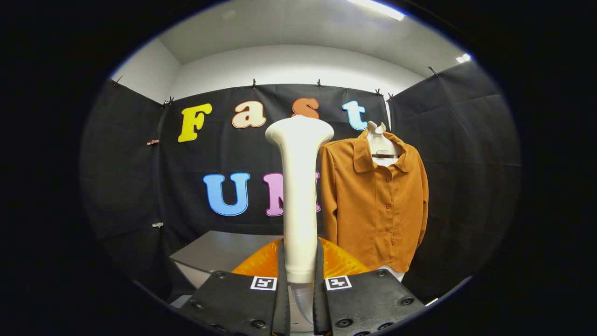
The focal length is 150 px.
What's the straight distance from the orange-brown buttoned shirt at (373, 205) over to the grey table at (219, 252)? A rough figure will do. Tell me briefly.

The distance is about 56cm.

the orange-brown buttoned shirt at (373, 205) or the white garment steamer at (299, 186) nearer to camera
Tell me briefly.

Going with the white garment steamer.

Is the grey table at (219, 252) in excess of 60cm from the lens? Return a boolean.

false

Looking at this photo, what's the depth of the surface at (188, 254)? A rough figure will do. Tell me briefly.

I'd say 34cm.

Looking at this photo, is the surface at (312, 185) farther from the camera than the surface at (341, 166)? Return a boolean.

false

I want to know how far the surface at (341, 166) is from the surface at (312, 185). A rough figure will do. Tell me briefly.

Close to 34cm.

Depth comparison between the surface at (363, 231) and the surface at (387, 80): which is farther? Tell me briefly.

The surface at (387, 80) is deeper.

